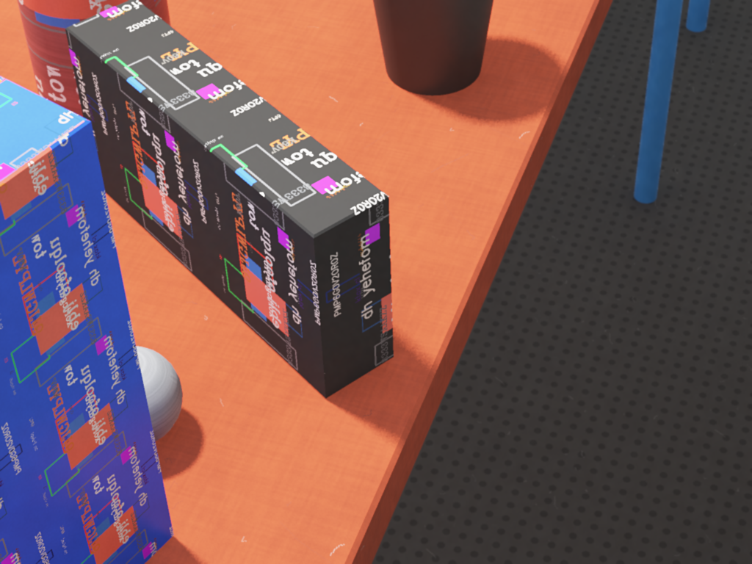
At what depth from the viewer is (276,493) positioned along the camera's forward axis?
58.2 centimetres

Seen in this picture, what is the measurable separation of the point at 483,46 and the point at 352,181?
8.16 inches

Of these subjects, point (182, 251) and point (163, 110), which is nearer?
point (163, 110)

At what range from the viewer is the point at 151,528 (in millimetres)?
553

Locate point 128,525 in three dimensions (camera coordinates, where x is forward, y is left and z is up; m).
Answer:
(0.539, 0.088, -0.087)

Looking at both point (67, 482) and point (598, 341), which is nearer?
point (67, 482)

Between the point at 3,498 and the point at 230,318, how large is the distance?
194 mm

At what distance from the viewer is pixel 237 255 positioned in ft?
2.031

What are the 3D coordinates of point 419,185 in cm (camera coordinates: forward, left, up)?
(71.0, -2.1, 4.5)

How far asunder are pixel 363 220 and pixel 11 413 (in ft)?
0.541

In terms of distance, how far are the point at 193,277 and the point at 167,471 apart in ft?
0.358

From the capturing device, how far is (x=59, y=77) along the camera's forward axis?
728 mm

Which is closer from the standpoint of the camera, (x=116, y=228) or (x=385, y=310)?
(x=385, y=310)

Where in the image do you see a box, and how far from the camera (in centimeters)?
[239, 194], 58.9 centimeters

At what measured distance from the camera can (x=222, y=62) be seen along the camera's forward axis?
2.576 feet

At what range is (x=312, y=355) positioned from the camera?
0.605 metres

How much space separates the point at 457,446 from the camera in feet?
5.231

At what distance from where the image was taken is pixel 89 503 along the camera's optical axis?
20.18 inches
